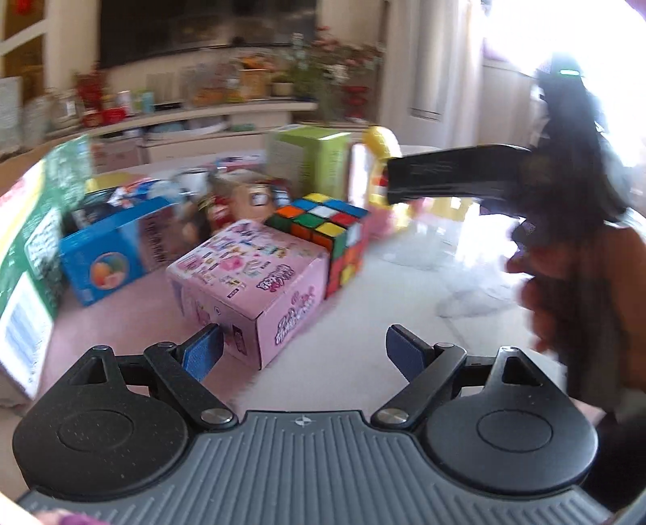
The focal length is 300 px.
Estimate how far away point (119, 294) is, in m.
0.209
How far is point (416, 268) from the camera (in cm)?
25.2
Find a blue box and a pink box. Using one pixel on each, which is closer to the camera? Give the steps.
Blue box: at (109, 255), depth ≈ 19.6 cm
Pink box: at (250, 279), depth ≈ 16.0 cm
Depths: 16.0 < 19.6
Answer: pink box
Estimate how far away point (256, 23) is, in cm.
122.6
